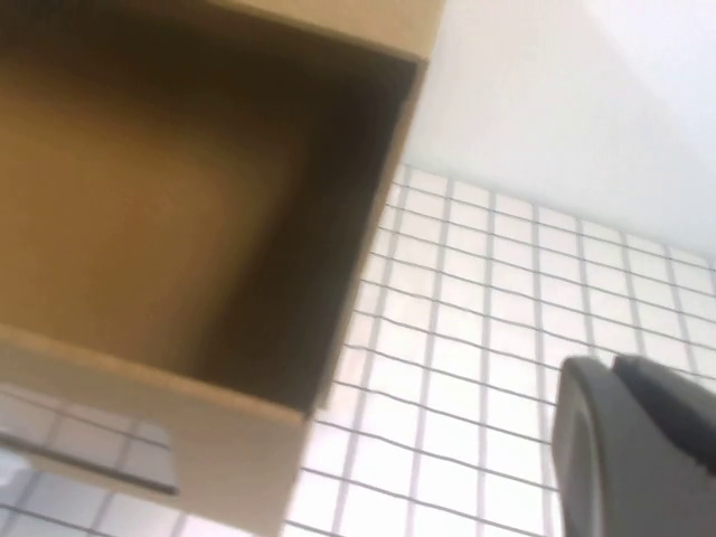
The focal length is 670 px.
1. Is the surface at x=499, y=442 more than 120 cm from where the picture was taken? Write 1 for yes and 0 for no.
0
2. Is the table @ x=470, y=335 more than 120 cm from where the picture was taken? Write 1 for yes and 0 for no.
0
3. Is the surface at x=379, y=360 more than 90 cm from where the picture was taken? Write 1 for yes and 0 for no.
0
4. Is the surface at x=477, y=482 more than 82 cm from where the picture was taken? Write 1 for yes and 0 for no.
0
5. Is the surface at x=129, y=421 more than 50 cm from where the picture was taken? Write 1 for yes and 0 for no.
0
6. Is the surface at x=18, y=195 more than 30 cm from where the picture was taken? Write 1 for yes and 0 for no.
1
